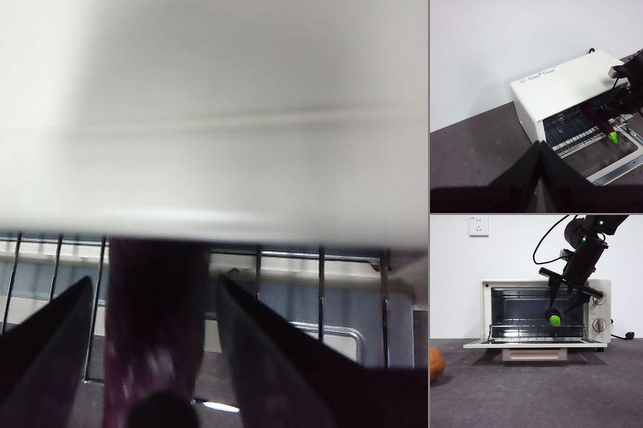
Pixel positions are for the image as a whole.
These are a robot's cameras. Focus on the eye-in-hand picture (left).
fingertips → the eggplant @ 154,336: 1.6 centimetres.
